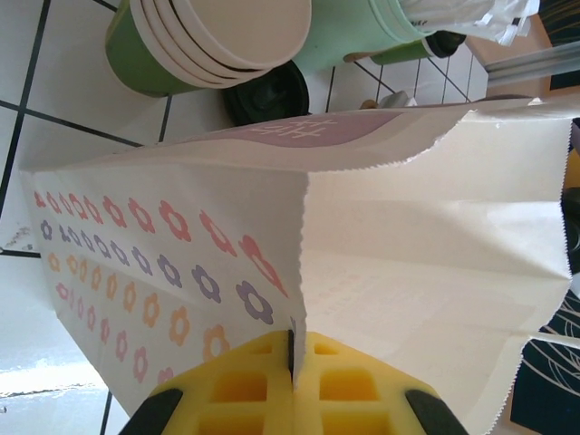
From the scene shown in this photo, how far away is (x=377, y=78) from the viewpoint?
0.526m

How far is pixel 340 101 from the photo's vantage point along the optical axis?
0.473 metres

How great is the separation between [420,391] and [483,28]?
0.332 m

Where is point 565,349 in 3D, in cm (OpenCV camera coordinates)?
(53.0, 24.9, 68.0)

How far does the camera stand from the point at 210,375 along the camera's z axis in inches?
2.73

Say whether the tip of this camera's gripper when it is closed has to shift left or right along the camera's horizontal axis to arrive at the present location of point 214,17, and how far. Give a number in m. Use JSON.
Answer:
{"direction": "left", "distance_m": 0.038}

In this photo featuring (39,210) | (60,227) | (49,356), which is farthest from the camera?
(49,356)

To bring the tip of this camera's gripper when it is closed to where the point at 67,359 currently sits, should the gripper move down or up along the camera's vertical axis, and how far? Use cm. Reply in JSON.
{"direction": "down", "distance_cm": 7.5}

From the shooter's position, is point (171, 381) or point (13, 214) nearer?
point (171, 381)

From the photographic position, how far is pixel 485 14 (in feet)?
0.821

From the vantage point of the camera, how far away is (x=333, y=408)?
0.059m

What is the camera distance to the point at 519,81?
32.00 inches

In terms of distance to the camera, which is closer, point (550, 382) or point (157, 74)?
point (157, 74)

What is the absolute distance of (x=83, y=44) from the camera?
27.1 cm

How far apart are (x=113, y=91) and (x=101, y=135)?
0.037 meters

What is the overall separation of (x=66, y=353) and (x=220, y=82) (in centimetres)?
23.8

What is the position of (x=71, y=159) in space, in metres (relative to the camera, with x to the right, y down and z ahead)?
(-0.165, -0.046, 0.271)

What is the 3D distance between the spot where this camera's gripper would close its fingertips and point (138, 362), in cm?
10.2

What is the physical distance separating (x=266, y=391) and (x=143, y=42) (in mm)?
213

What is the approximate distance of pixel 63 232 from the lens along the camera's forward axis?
21.4 centimetres

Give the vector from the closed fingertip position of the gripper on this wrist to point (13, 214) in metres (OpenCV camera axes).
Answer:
(-0.195, -0.038, 0.155)

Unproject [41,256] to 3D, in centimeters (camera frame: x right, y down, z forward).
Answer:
(-18.2, 2.8, 26.2)

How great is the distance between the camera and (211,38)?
0.174m

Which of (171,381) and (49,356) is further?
(49,356)

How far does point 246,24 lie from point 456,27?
0.670 feet

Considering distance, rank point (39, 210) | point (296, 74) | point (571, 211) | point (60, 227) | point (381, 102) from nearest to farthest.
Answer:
point (60, 227) < point (39, 210) < point (571, 211) < point (296, 74) < point (381, 102)

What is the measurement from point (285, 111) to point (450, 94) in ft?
1.516
